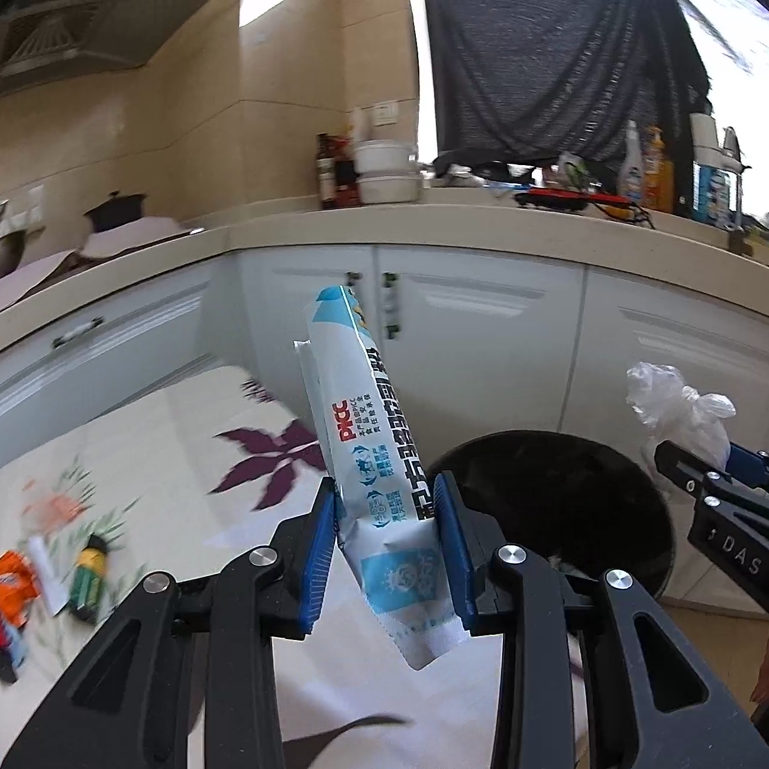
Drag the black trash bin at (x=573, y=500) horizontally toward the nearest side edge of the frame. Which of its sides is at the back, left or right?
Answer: left
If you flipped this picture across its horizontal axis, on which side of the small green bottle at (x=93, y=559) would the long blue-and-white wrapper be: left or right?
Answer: right
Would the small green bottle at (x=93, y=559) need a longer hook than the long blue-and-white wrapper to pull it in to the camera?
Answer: yes
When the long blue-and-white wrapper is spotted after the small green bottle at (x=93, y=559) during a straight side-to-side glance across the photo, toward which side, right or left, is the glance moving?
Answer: right
